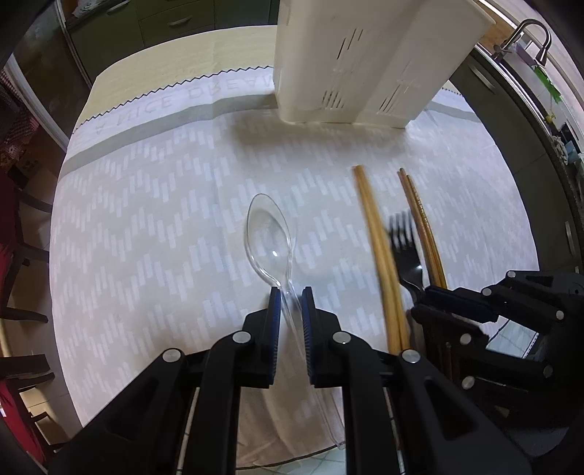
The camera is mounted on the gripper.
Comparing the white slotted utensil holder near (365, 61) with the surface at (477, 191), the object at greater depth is the surface at (477, 191).
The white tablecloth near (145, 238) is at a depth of 132mm.
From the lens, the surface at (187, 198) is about 143mm away.
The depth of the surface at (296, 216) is 149mm.
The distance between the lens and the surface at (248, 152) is 158mm.
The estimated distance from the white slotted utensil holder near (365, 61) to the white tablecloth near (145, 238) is 191mm.
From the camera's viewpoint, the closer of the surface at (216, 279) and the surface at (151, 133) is the surface at (216, 279).
